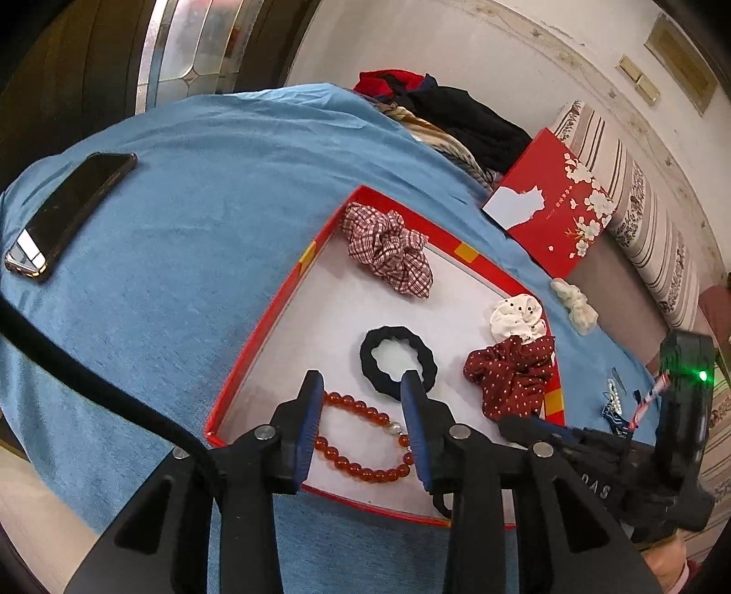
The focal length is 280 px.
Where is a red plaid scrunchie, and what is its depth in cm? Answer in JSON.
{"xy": [379, 240], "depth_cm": 20.3}
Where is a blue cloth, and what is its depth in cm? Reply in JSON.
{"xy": [158, 291], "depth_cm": 14.4}
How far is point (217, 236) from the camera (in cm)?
18.7
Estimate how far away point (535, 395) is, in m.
0.187
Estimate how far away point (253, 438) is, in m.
0.074
